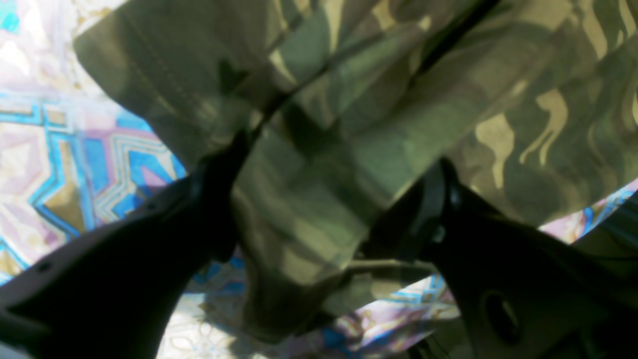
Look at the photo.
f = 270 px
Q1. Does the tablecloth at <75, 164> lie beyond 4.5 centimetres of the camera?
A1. Yes.

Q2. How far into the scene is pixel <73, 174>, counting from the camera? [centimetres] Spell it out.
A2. Nine centimetres.

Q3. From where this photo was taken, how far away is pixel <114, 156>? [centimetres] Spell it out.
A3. Nine centimetres.

